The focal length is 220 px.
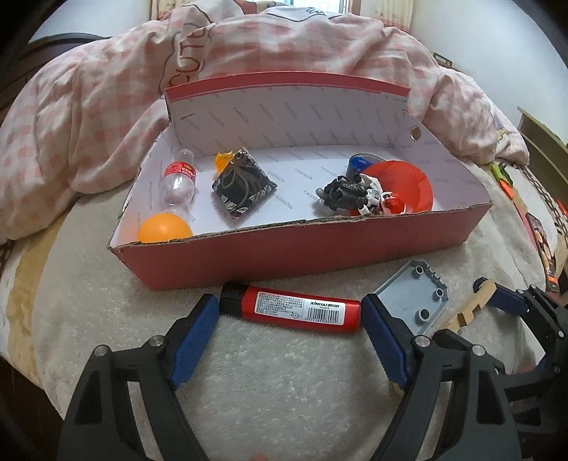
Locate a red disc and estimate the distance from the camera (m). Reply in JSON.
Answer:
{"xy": [401, 184], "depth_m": 0.149}

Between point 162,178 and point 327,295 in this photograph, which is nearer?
point 327,295

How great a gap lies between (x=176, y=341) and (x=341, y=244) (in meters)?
0.091

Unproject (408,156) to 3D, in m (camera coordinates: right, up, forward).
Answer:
(0.147, 0.100, 0.224)

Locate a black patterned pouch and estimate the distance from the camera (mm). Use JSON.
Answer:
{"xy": [243, 186], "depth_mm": 149}

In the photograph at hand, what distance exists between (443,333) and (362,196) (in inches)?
4.13

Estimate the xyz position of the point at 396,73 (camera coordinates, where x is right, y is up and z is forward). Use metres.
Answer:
(0.133, 0.203, 0.186)

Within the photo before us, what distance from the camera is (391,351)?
0.072 metres

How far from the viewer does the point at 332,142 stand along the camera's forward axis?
0.777 feet

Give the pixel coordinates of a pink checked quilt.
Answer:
[107, 106]

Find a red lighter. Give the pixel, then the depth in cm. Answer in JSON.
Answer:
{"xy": [295, 310], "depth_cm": 11.2}

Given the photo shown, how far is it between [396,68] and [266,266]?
276mm

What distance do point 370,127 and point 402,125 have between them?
0.146 feet

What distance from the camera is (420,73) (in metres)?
0.193

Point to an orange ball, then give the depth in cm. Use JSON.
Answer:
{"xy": [165, 229], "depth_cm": 11.0}

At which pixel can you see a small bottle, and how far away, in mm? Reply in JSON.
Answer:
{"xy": [178, 181], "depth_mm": 151}

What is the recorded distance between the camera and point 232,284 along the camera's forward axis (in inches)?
4.75

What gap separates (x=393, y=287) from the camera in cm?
12.8

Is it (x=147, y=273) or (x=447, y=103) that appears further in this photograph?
(x=447, y=103)

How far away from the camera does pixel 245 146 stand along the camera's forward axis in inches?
8.74

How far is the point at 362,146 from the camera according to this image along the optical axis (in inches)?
9.53

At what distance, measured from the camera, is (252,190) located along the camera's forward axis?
15.3 centimetres

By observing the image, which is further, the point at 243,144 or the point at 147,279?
the point at 243,144
